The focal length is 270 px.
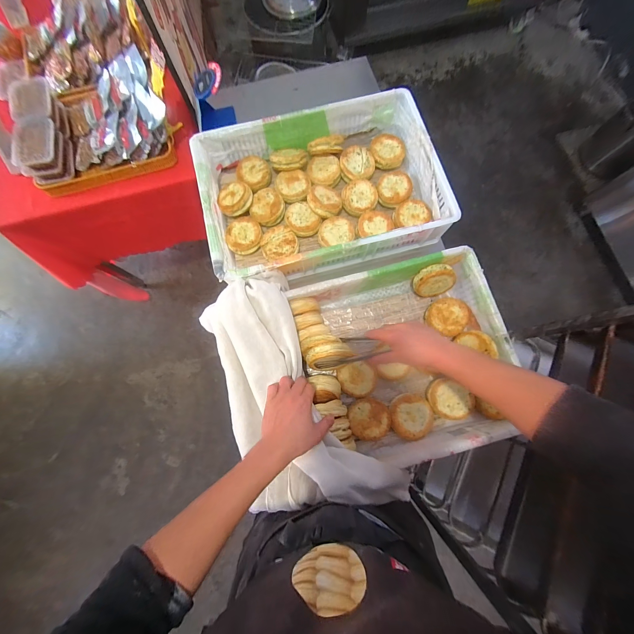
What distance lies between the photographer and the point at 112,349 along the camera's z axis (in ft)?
5.02

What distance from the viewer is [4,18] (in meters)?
1.03

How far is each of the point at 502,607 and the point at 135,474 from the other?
64.73 inches

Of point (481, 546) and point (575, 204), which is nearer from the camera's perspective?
point (481, 546)

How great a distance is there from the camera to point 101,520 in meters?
1.37

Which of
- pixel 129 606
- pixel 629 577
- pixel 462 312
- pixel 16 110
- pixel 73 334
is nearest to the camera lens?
pixel 629 577

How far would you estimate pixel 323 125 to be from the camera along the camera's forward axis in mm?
742

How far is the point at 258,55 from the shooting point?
1.52 metres

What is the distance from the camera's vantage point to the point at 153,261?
160.4cm

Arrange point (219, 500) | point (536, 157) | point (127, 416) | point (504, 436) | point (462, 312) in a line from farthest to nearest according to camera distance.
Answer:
1. point (536, 157)
2. point (127, 416)
3. point (462, 312)
4. point (504, 436)
5. point (219, 500)

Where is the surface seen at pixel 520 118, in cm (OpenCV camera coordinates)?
(135.1, -132.0, 177.1)

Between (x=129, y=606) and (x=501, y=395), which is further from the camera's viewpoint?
(x=501, y=395)

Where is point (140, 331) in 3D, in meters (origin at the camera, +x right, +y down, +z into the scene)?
(-1.031, 0.083, 1.559)

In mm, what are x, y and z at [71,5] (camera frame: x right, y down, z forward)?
(-860, -1091, 933)

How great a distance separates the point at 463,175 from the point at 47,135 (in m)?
2.05

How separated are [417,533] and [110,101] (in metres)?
1.47

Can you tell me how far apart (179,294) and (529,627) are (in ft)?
5.78

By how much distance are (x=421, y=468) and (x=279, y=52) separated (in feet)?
7.15

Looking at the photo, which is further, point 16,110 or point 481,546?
point 16,110

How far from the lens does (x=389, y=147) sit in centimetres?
76.1

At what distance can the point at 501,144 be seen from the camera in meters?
1.83

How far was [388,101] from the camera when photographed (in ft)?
2.38

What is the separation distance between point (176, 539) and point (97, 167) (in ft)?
3.63
